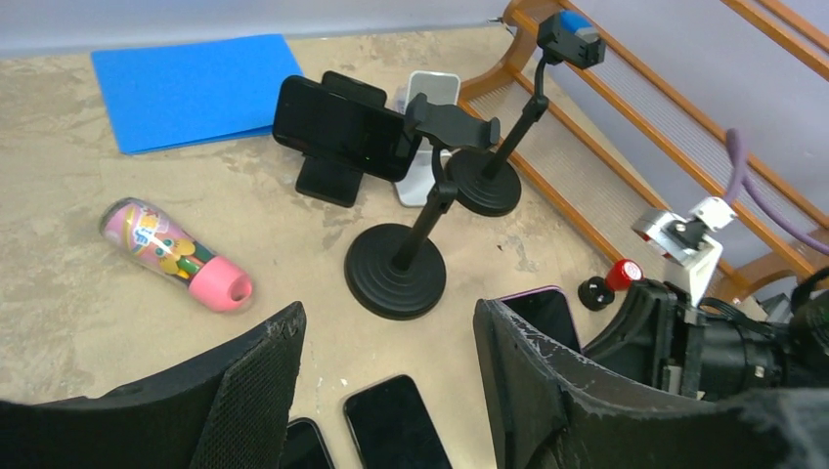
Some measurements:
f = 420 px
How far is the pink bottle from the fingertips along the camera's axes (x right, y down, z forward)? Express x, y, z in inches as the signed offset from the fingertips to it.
-9.0, -1.3, 7.9
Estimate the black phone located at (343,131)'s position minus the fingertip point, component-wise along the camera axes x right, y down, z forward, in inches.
-2.8, -5.3, 11.3
